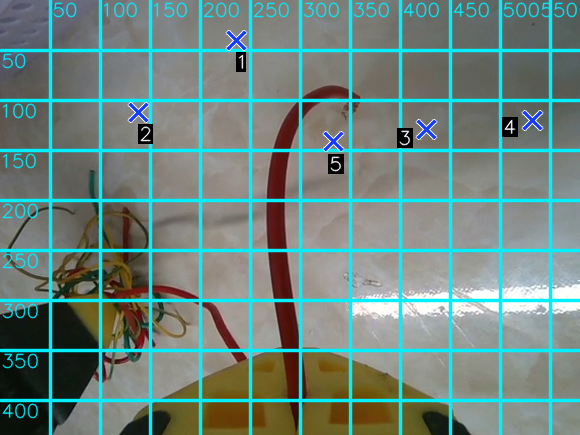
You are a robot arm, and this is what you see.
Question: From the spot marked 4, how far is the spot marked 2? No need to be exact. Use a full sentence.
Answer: From the spot marked 4 to the spot marked 2 it is 187 mm.

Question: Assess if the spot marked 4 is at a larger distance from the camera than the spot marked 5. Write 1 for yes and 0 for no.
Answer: 0

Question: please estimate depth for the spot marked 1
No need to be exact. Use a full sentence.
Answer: The spot marked 1 is at a depth of 169 mm.

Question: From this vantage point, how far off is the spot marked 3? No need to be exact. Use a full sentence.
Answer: In this image, the depth of the spot marked 3 is roughly 138 mm.

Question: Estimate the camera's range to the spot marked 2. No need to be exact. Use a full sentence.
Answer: Along the camera's viewing axis, the spot marked 2 is 217 mm out.

